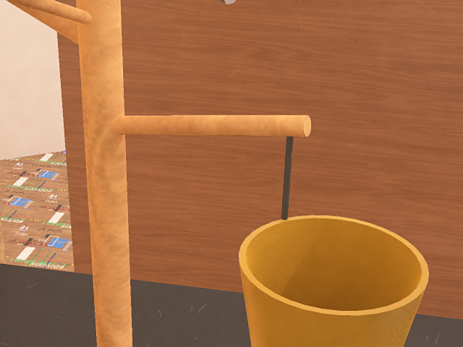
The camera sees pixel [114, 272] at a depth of 39.8 centimeters.
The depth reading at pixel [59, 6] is 31.6 centimeters.
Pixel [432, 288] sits 85.4 centimeters from the camera.
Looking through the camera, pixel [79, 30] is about 34.6 centimeters away.
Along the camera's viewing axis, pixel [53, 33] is 311.9 centimeters out.
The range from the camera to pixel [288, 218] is 34.4 centimeters.
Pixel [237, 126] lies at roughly 33.1 centimeters from the camera.
